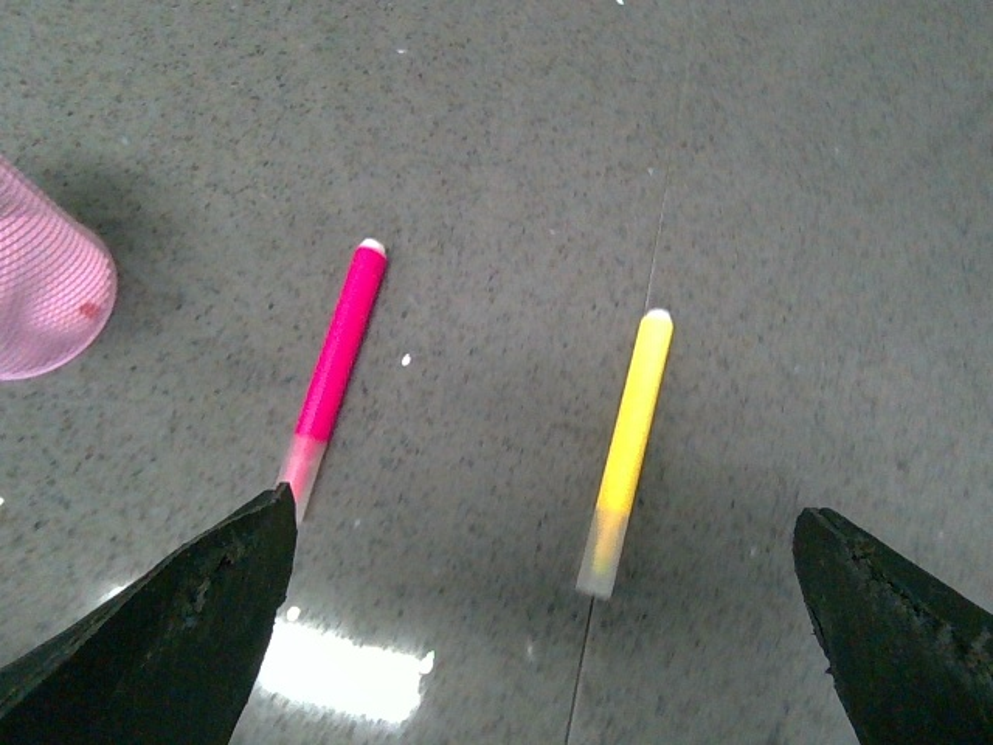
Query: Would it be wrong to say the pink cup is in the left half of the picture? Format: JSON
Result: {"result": "no"}
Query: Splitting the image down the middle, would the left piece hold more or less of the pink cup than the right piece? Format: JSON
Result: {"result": "more"}
